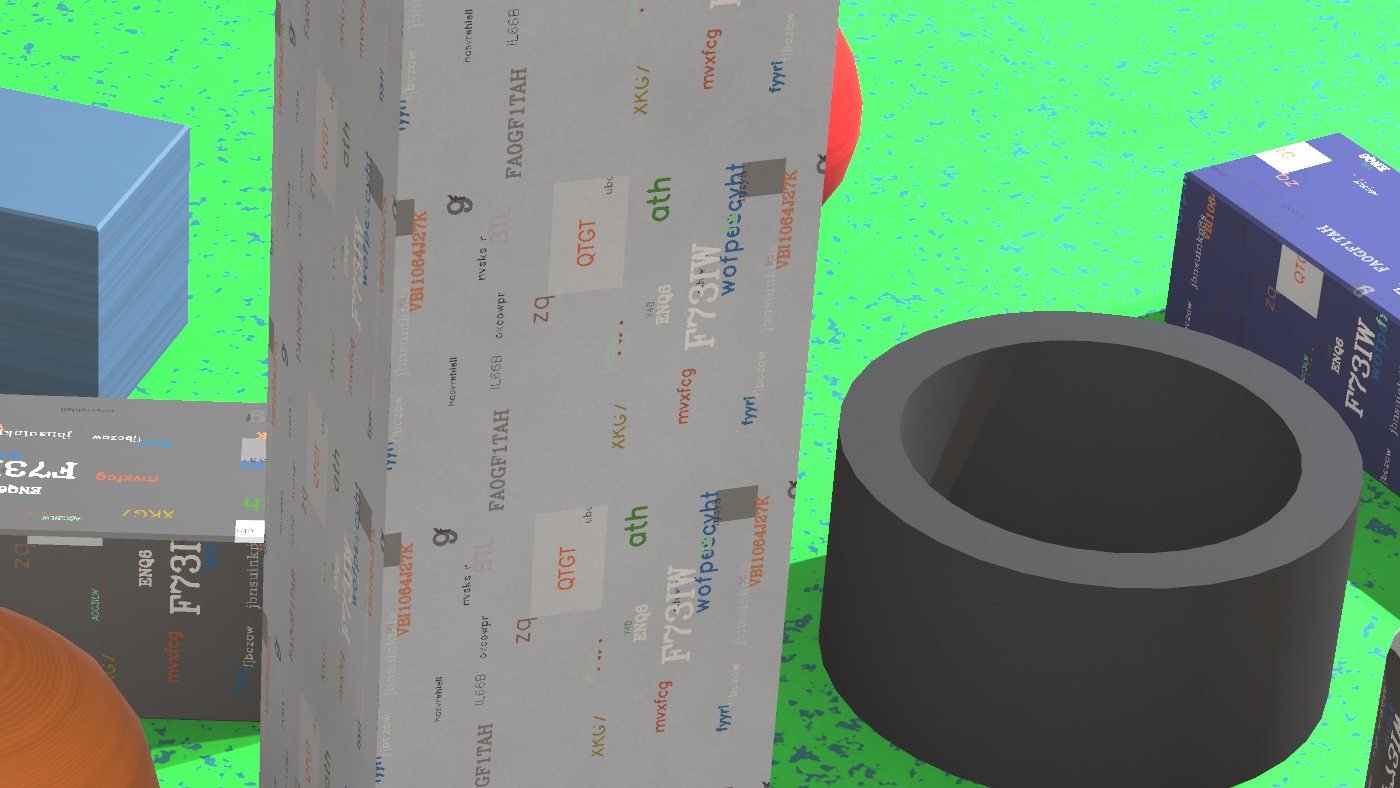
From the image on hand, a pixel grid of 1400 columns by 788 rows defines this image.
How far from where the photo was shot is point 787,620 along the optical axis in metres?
0.912

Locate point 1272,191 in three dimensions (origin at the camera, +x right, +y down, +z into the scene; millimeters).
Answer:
(121, -43, 996)

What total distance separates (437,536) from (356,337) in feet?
0.112

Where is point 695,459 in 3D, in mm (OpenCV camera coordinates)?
(-1, 11, 755)

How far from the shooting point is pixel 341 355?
75.5cm

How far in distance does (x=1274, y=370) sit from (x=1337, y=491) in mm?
44

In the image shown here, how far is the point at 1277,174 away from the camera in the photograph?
3.289 feet

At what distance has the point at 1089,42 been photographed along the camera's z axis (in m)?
1.136

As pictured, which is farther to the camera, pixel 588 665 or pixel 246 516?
pixel 246 516

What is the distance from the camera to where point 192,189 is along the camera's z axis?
3.425 feet

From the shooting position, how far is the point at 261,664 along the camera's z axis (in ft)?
2.833

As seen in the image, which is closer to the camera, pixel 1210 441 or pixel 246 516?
pixel 246 516

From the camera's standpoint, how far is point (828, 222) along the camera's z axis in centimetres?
105.0

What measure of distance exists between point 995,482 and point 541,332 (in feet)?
0.706

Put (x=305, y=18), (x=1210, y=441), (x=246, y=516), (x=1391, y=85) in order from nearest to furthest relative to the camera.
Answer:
(x=305, y=18) < (x=246, y=516) < (x=1210, y=441) < (x=1391, y=85)

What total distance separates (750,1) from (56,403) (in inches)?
8.75

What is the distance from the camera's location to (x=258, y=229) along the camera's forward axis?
1.030 metres

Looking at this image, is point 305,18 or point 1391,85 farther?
point 1391,85

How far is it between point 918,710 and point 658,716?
10.2cm

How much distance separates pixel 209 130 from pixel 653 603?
1.088 ft

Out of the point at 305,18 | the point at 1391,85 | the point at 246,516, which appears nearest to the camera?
the point at 305,18

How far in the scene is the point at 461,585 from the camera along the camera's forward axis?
75.3 cm

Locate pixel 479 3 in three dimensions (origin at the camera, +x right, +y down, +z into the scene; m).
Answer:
(-0.033, -0.058, 0.699)
